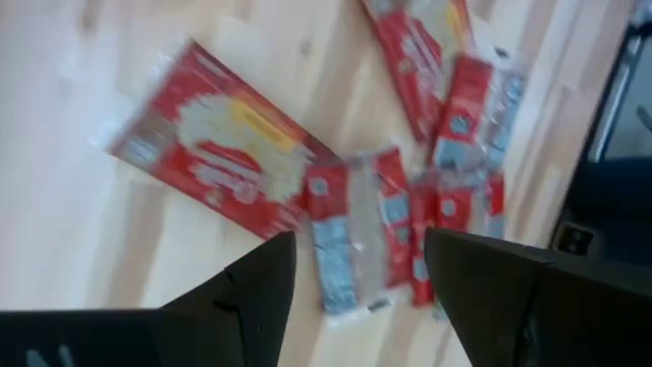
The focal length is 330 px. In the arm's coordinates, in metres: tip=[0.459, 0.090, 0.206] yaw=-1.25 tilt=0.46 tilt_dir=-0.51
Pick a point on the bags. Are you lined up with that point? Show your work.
Bags: pixel (230, 143)
Going straight down, the gripper lands at: (262, 198)
Offset right in the image ≈ -0.029 m
Offset up in the image ≈ 0.049 m
Image right, in the arm's axes = (cos(yaw), sin(yaw)) = (cos(-1.25), sin(-1.25)) = (0.315, -0.949)
Image up, in the arm's axes = (-sin(yaw), cos(yaw)) = (0.949, 0.315)
Move = offset right × image right + offset up × image up = -0.029 × (0.315, -0.949) + 0.049 × (0.949, 0.315) = (0.037, 0.043) m
Target = tip + move = (0.459, 0.090) + (0.037, 0.043) = (0.496, 0.133) m
Length of the move = √(0.037² + 0.043²) = 0.057 m
Lined up (within 0.02 m)? 0.057 ≥ 0.02, so no
